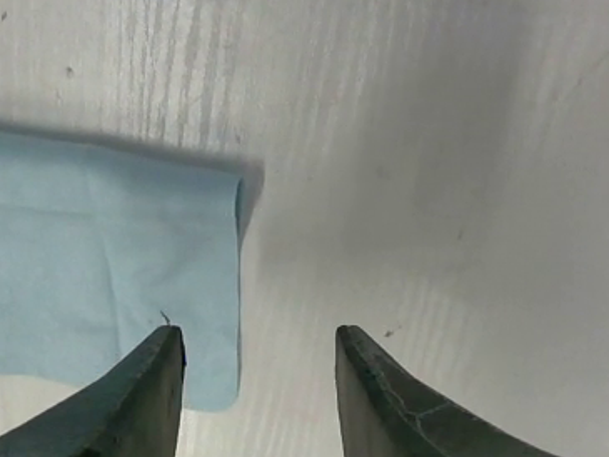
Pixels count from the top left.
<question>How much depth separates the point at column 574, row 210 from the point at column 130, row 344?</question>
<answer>Around 3.9 cm, I think.</answer>
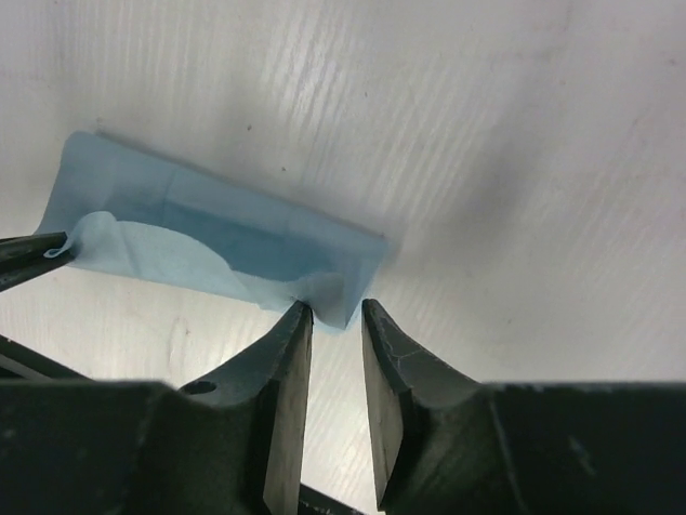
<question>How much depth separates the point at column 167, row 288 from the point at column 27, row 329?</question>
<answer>Around 4.0 cm, I think.</answer>
